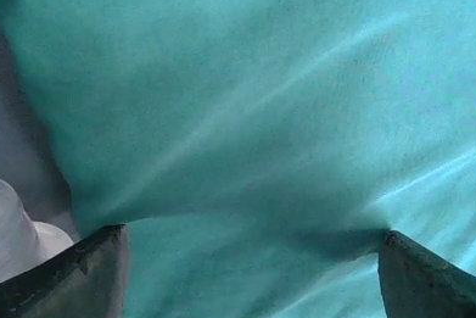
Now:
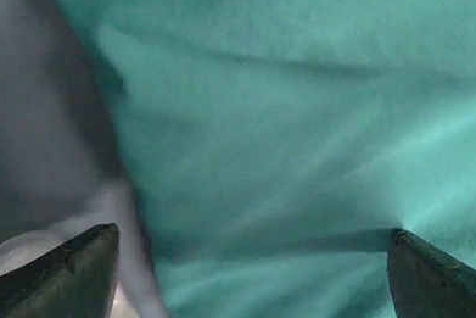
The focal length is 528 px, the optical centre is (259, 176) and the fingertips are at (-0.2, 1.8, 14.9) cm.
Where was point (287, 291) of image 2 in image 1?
[230, 245]
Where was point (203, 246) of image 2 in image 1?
[129, 190]
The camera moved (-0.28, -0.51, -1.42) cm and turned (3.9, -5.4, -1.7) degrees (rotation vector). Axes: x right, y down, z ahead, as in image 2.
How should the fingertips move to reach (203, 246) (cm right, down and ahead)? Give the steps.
Match in image 1: (129, 190)
Lens distortion: too large to triangulate
Depth by eye ≈ 15.1 cm
Right of the camera = (x - centre x) * depth / focal length = (203 - 259) * 15.1 / 528 = -1.6 cm
Down from the camera = (y - centre y) * depth / focal length = (246 - 176) * 15.1 / 528 = 2.0 cm
From the fingertips = (right, down, depth) - fingertips = (-1.6, 2.0, 15.1) - (-0.2, 1.8, 14.9) = (-1.4, 0.2, 0.2) cm
If I closed now, would that point be between the fingertips? yes
